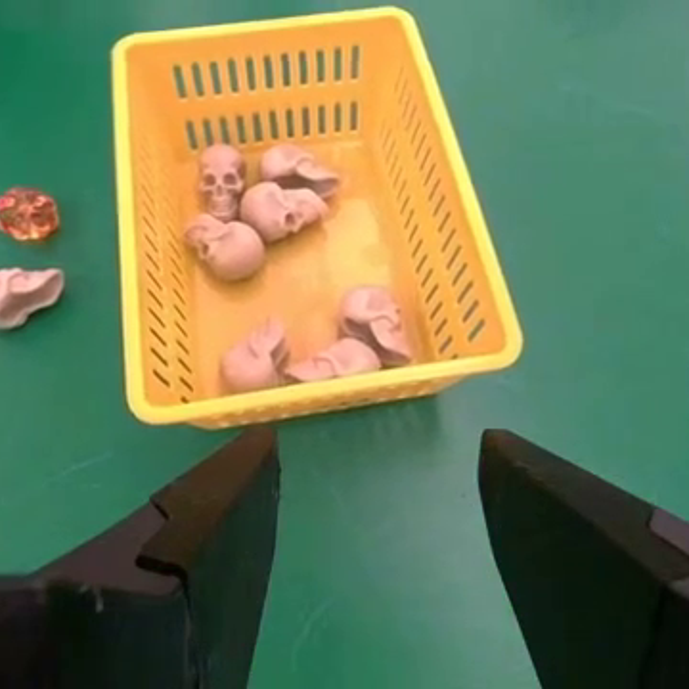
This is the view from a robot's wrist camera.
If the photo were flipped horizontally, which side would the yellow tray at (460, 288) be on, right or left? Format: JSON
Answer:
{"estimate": "left"}
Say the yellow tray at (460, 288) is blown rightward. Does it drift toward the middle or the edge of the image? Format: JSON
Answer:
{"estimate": "the edge"}
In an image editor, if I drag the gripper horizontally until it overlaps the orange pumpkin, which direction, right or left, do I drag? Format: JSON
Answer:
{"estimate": "left"}
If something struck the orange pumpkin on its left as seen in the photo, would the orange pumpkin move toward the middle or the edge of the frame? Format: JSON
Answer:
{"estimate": "the middle"}
